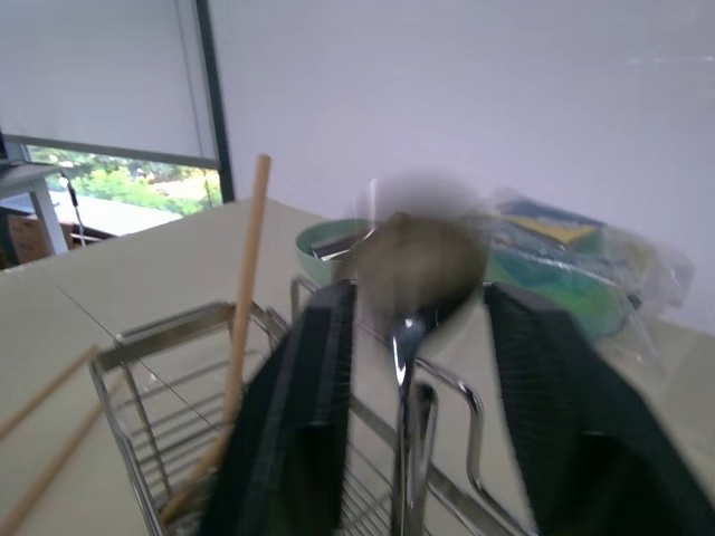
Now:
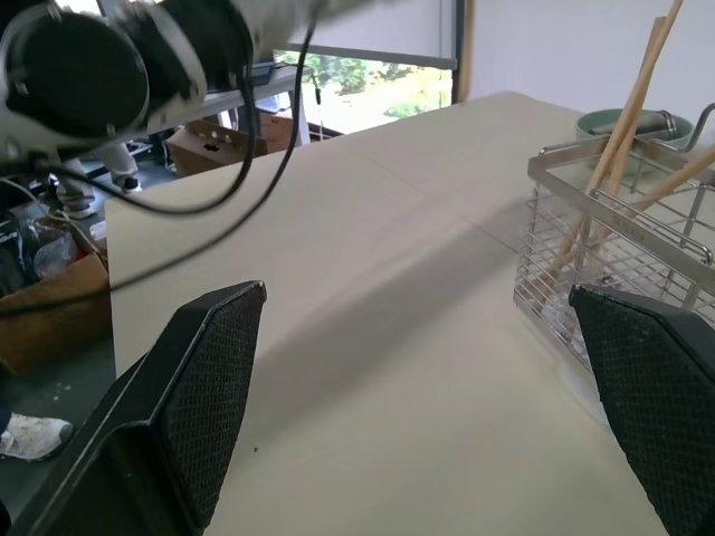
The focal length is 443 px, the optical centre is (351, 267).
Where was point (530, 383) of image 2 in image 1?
out of view
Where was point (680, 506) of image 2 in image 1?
on the gripper
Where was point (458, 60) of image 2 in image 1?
[223, 161]
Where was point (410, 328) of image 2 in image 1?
out of view
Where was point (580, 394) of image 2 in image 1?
out of view
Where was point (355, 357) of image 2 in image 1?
out of view
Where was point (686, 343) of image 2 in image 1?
on the gripper
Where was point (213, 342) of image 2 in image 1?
on the gripper
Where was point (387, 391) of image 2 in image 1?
out of view
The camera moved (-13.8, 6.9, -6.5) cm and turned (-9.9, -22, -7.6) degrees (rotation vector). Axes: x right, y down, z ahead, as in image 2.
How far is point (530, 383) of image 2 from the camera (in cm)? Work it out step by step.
In image 1: out of view, so can't triangulate
Depth by eye: about 31.0 cm
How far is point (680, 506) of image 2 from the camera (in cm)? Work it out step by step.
In image 1: it moves with the camera, so can't triangulate
Depth by eye: about 6.7 cm
